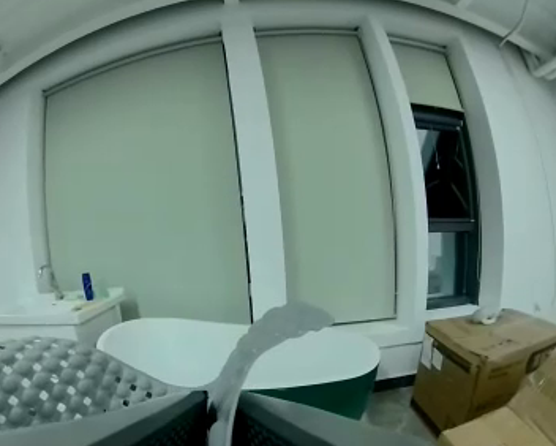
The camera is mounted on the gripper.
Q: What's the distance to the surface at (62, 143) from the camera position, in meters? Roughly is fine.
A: 1.3 meters
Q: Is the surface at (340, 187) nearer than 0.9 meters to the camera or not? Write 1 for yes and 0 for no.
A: 0
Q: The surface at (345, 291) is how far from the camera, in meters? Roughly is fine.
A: 1.4 meters
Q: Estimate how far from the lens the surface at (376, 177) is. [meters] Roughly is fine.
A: 1.5 meters
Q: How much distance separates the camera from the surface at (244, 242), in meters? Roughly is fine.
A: 1.4 meters
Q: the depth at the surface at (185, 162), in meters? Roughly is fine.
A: 1.4 meters
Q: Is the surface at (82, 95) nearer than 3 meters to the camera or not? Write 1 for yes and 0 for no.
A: 1
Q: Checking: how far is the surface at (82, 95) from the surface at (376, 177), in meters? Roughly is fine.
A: 2.0 meters
